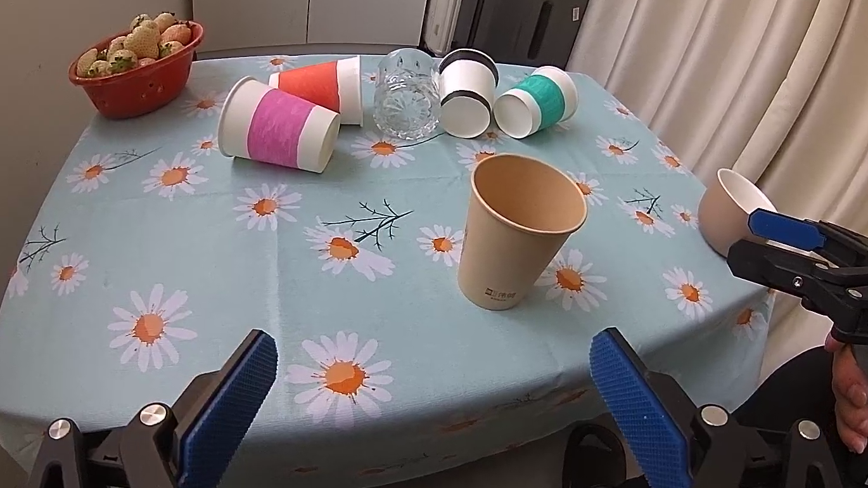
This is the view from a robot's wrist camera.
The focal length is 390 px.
Working up from the photo's lower edge, would the orange cup at (330, 85) be met sooner than the beige cup at (527, 208)?

no

Putting the beige cup at (527, 208) into the spot the orange cup at (330, 85) currently occupies means moving it which way in the image, right or left?

left

If you're looking at the beige cup at (527, 208) in the image and want to look at the orange cup at (330, 85) next, which way do you shift your gaze, right or left?

left

Were the photo printed and hung upside down on a wall, which of the orange cup at (330, 85) or the beige cup at (527, 208) would be seen nearer the floor?

the orange cup

